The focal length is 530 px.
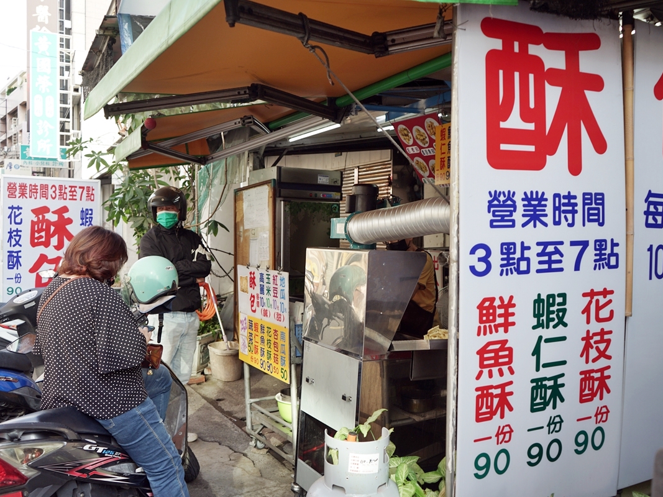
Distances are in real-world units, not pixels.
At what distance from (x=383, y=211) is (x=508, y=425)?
4.61 ft

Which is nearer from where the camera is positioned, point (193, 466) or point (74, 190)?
point (193, 466)

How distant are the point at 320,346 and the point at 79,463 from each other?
5.19 ft

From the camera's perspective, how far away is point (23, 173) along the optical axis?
23.6 m

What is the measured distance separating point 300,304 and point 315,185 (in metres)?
1.25

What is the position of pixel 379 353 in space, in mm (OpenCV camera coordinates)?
(285, 629, 3157)

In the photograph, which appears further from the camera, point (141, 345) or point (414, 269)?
point (414, 269)

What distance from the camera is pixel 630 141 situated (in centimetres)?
289

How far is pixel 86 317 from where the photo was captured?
100 inches

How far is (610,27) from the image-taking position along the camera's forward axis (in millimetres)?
2828

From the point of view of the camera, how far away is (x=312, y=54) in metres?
3.44

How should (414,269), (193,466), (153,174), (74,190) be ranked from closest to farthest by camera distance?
(414,269) < (193,466) < (74,190) < (153,174)

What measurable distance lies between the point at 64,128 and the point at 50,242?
61.1 ft

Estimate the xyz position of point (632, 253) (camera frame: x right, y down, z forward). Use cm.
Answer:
(167, 3, 293)

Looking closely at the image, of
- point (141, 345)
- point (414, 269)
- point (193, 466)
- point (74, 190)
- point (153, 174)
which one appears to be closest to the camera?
point (141, 345)

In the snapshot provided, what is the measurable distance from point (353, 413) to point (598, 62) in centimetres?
239

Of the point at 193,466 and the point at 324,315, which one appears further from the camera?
the point at 193,466

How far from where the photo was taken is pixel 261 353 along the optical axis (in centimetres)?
483

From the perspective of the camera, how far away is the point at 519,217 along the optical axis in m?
2.58

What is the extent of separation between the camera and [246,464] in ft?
15.0

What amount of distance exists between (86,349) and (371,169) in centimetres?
502

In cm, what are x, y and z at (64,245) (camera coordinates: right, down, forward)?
(-338, -3, 670)

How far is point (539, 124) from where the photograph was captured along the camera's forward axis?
8.62 feet
